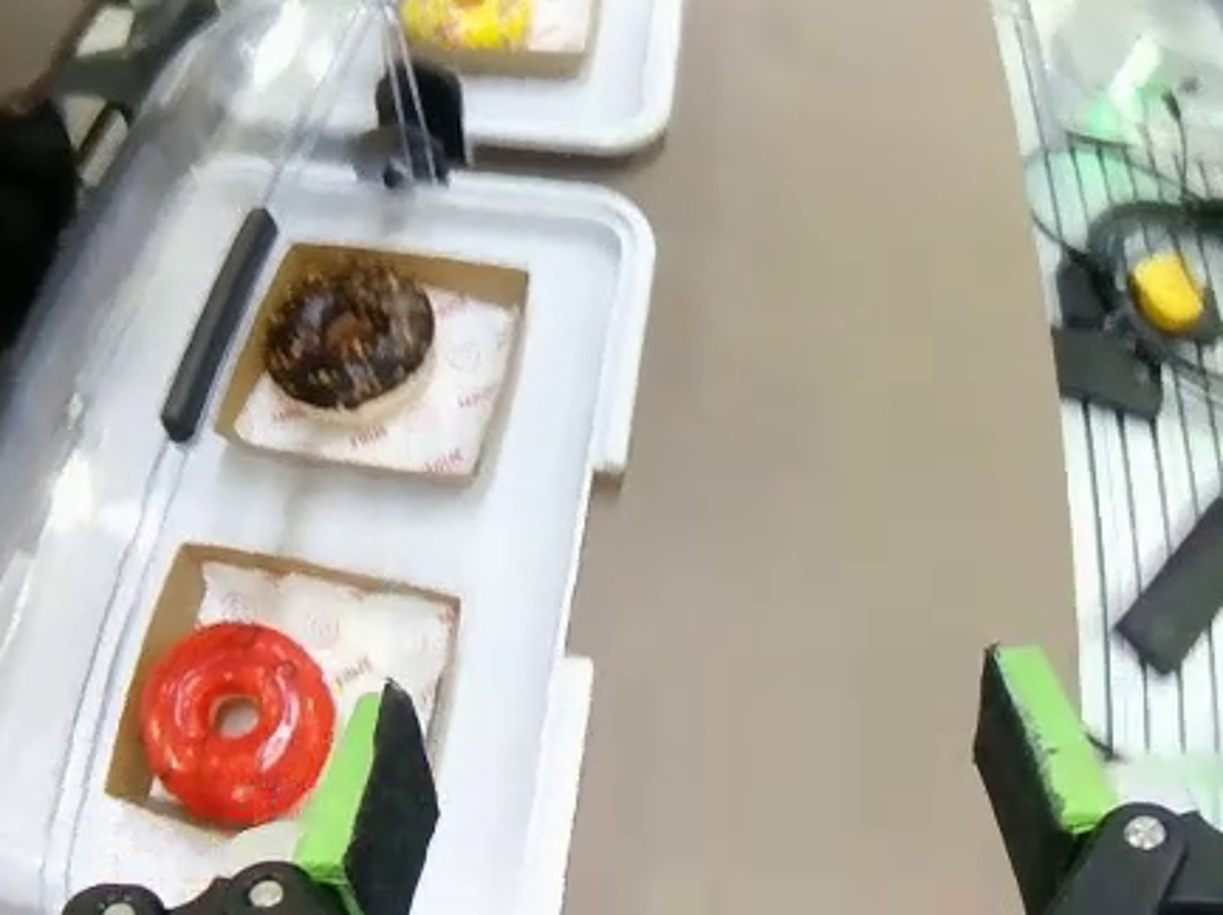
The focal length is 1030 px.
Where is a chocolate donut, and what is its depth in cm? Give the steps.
Pixel: (348, 337)
Edge pixels: (266, 336), (433, 336)
Size in pixels = 433 − 266 = 167 px
Actual size ≈ 9.0 cm
Depth = focal length × actual size / size in pixels = 1030 × 9.0 / 167 = 55.5 cm
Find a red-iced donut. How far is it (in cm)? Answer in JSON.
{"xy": [249, 778], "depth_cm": 39.8}
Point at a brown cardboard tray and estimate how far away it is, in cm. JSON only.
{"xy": [492, 283], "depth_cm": 55.3}
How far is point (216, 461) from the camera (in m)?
0.509
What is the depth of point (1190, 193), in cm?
83.4
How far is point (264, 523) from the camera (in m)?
0.495
